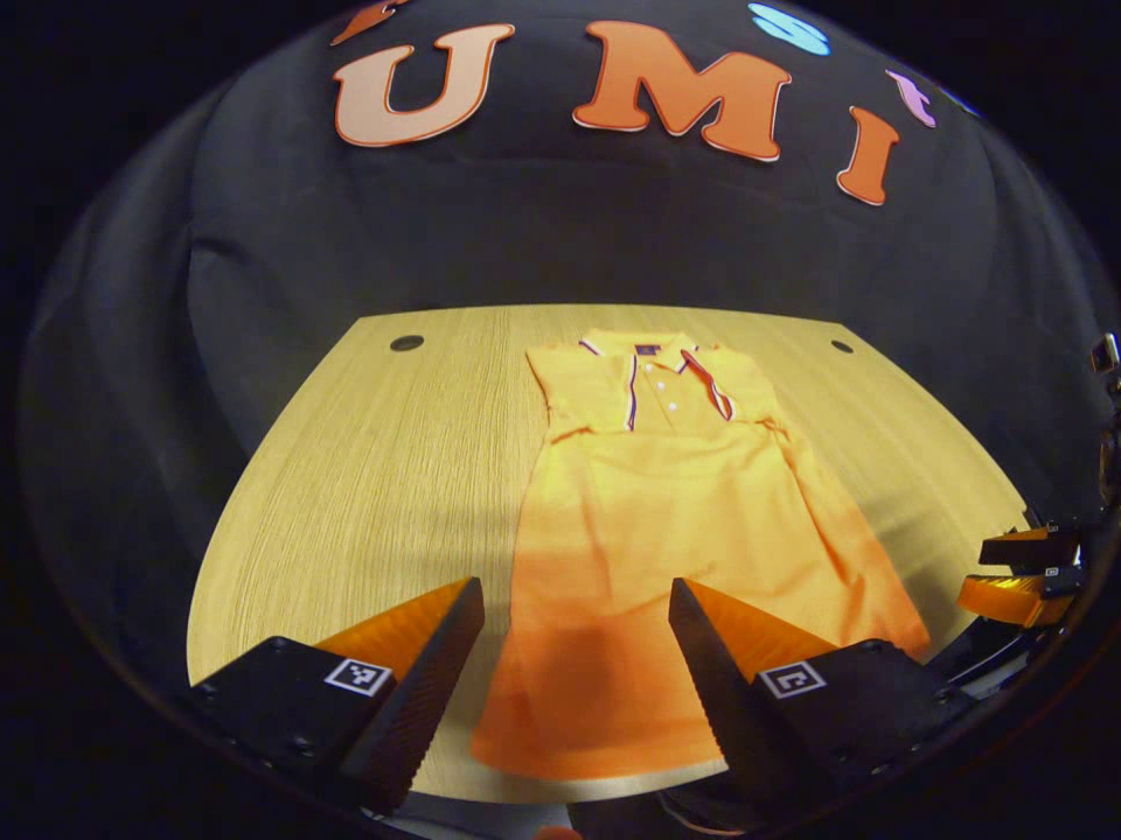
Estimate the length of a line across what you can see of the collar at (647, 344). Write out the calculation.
True size ≈ 14.7 cm
Edges: (587, 332), (681, 352)
Size in the image = √((681 − 587)² + (352 − 332)²) = 96 px
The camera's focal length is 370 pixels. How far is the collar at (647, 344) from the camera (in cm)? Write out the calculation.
Depth = focal length × true size / size in the image = 370 × 14.7 / 96 = 56.7 cm
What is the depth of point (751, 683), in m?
0.066
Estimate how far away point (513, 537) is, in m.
0.292
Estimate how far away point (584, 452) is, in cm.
36.5
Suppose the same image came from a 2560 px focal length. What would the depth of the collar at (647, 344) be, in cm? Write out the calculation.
Depth = focal length × true size / size in the image = 2560 × 14.7 / 96 = 392.0 cm
